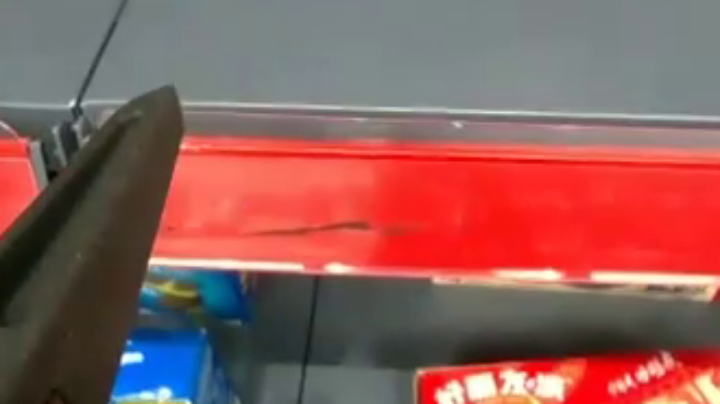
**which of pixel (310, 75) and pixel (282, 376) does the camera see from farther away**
pixel (282, 376)

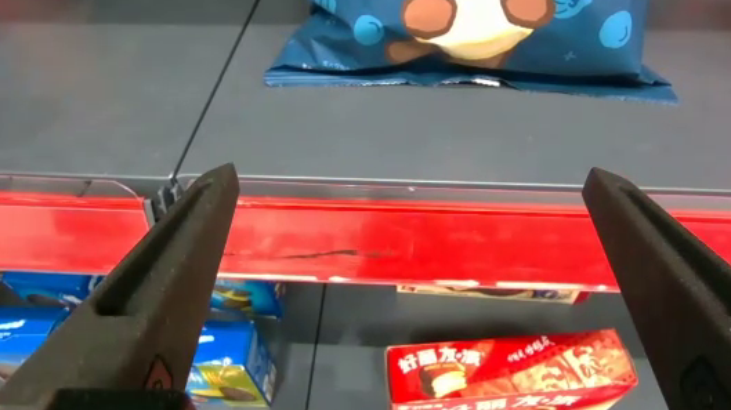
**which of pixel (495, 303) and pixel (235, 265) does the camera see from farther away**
pixel (495, 303)

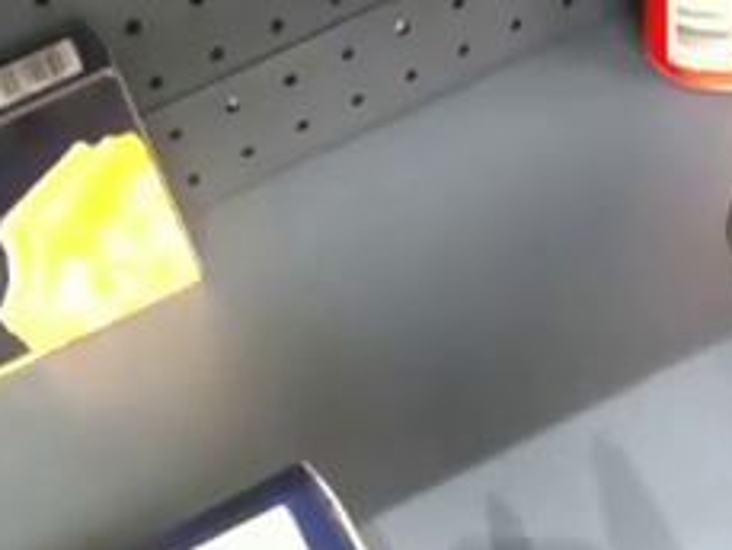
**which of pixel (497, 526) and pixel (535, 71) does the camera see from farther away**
pixel (535, 71)

